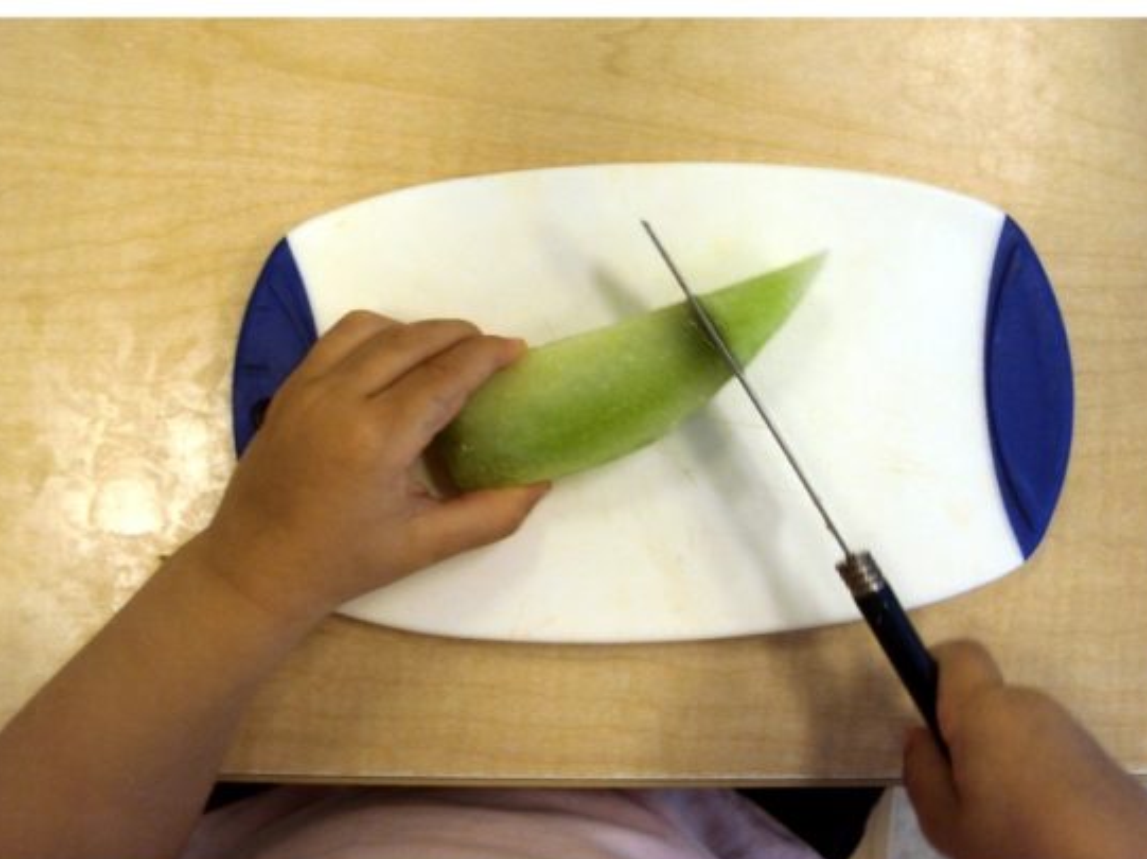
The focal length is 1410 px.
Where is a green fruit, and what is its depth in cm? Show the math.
Location: (609, 387)
Endpoints: (448, 467), (821, 264)
Apparent span = sqrt((821 - 448)^2 + (467 - 264)^2) = 425 px
Real span: about 13.4 cm
Depth = focal length * real span / apparent span = 1410 * 13.4 / 425 = 44.5 cm
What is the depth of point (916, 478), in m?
0.465
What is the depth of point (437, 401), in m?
0.430
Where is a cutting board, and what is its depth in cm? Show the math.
Location: (717, 488)
Endpoints: (240, 336), (1067, 431)
Apparent span = sqrt((1067 - 240)^2 + (431 - 336)^2) = 832 px
Real span: about 27.7 cm
Depth = focal length * real span / apparent span = 1410 * 27.7 / 832 = 46.9 cm
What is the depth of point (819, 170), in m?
0.475
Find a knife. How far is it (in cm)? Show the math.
Location: (853, 561)
Endpoints: (645, 221), (946, 756)
Apparent span = sqrt((946 - 645)^2 + (756 - 221)^2) = 614 px
Real span: about 18.5 cm
Depth = focal length * real span / apparent span = 1410 * 18.5 / 614 = 42.5 cm
